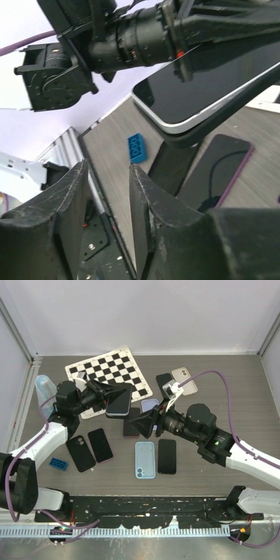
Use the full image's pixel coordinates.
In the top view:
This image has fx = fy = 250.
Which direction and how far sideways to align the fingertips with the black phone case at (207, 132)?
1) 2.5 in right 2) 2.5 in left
1) 2.5 in right
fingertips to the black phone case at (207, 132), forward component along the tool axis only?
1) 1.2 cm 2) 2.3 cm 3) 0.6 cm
2) 2.3 cm
